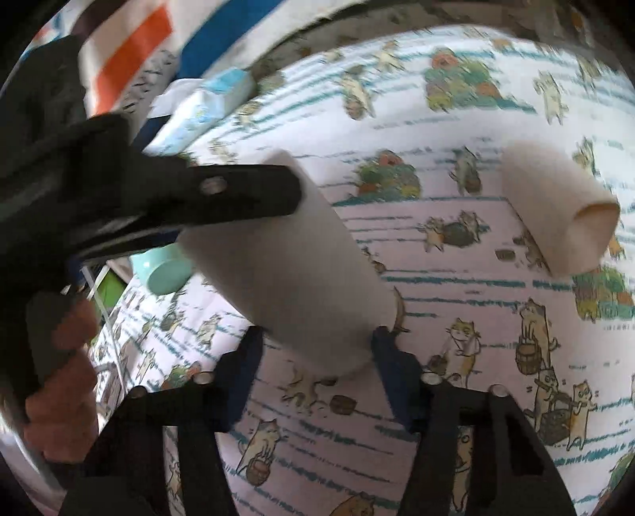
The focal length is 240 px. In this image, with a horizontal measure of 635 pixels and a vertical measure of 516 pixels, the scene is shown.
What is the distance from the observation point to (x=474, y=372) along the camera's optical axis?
11.2 cm

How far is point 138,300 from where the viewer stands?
0.37m

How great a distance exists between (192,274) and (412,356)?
326 mm

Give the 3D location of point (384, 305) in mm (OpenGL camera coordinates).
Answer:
(39, -22, -138)

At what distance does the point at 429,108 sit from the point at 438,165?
6.2 cm

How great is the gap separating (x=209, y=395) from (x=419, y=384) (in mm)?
73

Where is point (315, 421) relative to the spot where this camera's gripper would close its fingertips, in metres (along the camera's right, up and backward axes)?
(-0.003, -0.061, -0.004)

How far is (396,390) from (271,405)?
0.362 feet

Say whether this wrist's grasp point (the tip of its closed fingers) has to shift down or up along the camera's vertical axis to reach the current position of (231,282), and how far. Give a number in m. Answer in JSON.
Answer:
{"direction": "up", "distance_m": 0.030}

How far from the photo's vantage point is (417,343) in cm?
14.2

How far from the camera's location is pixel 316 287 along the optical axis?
108mm

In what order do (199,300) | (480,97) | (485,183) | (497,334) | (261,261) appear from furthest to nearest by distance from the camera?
(199,300) → (485,183) → (480,97) → (497,334) → (261,261)

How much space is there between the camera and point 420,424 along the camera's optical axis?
0.06 meters

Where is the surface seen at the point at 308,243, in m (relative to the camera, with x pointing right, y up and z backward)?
(-0.004, 0.010, -0.100)

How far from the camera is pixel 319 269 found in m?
0.11

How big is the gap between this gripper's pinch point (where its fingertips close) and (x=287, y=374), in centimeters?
5.9

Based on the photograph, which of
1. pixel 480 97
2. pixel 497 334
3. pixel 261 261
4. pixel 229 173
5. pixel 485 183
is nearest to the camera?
pixel 229 173

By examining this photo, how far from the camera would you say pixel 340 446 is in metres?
0.12

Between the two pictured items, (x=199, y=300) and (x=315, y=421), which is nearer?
(x=315, y=421)

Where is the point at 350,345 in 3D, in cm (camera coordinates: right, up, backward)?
(1.8, -4.3, -12.9)

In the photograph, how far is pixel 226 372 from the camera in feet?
0.26

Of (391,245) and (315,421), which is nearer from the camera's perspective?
(315,421)

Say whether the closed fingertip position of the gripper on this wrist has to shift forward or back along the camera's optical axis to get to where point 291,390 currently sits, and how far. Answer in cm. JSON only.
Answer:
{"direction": "forward", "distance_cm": 2.6}

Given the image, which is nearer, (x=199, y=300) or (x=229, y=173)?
(x=229, y=173)

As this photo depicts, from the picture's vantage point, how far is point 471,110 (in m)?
0.15

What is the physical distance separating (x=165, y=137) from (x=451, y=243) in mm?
392

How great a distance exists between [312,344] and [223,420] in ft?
0.23
